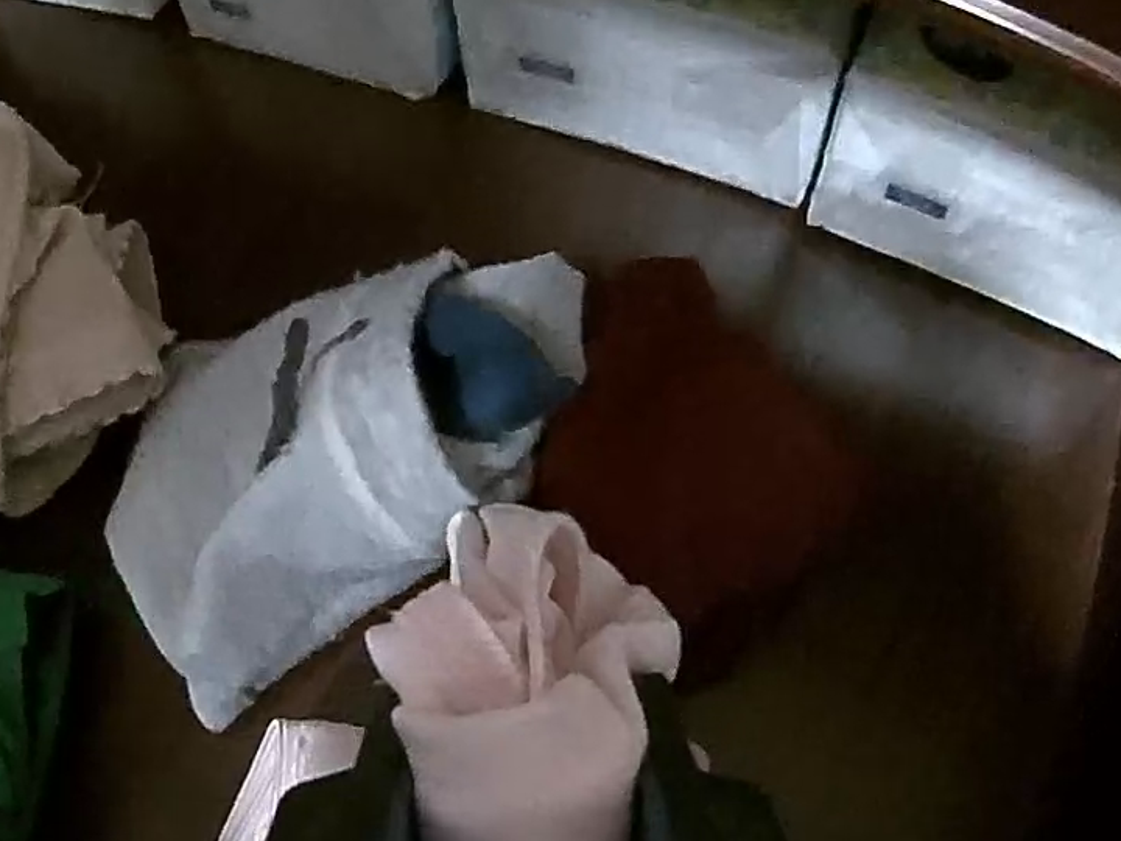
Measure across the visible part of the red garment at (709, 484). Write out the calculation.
Real size ≈ 5.1 cm
Edges: (589, 367), (803, 575)
Apparent size = √((803 − 589)² + (575 − 367)²) = 298 px
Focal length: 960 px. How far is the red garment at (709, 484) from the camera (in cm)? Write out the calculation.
Distance = focal length × real size ÷ apparent size = 960 × 5.1 ÷ 298 = 16.4 cm
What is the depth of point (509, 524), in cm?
12.4
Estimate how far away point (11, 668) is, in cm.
15.2
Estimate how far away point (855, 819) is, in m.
0.16
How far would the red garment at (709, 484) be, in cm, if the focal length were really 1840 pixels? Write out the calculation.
Distance = focal length × real size ÷ apparent size = 1840 × 5.1 ÷ 298 = 31.5 cm
